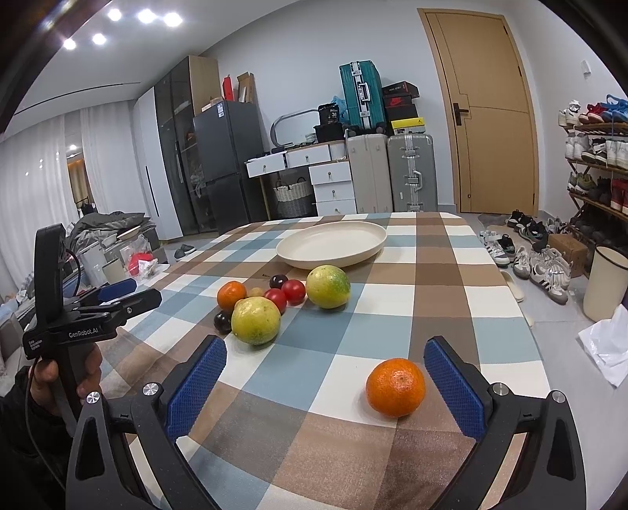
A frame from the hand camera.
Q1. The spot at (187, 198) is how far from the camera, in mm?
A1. approximately 3067 mm

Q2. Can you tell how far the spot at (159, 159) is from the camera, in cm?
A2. approximately 284.9 cm

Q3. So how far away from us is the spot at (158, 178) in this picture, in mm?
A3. approximately 3034 mm

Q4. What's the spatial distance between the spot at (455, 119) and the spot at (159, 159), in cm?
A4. approximately 414.6 cm

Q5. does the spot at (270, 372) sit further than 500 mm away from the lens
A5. no

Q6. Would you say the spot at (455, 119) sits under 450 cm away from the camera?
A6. yes

